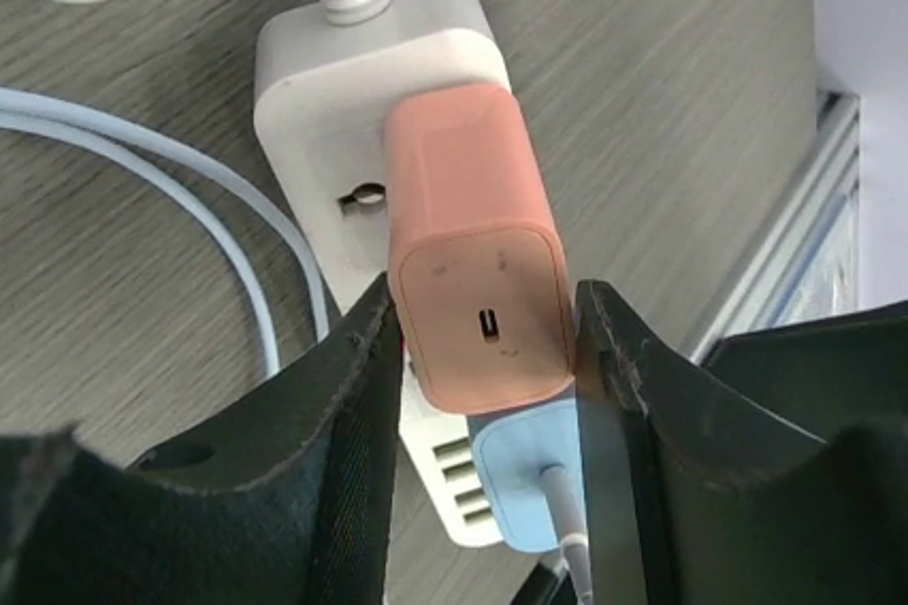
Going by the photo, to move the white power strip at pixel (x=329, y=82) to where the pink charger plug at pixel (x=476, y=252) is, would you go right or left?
right

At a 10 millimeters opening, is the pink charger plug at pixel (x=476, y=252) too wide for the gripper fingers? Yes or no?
yes

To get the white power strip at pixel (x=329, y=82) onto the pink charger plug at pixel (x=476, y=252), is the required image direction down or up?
down

